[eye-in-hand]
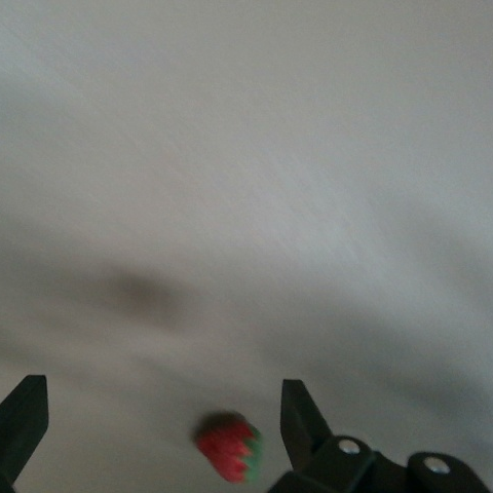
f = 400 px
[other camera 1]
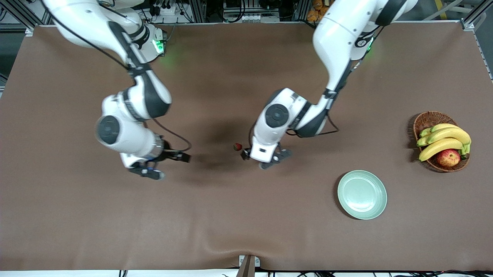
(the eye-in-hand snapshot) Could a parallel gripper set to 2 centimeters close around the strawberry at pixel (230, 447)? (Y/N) N.
